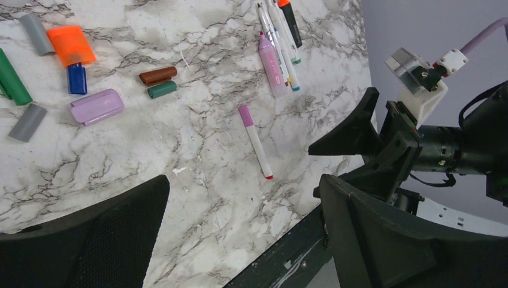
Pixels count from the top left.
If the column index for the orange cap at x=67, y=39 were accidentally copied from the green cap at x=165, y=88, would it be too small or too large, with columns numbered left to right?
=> too large
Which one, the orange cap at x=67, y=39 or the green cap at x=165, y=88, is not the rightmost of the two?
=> the orange cap
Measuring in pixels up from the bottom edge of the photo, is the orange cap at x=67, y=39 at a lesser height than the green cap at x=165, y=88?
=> no
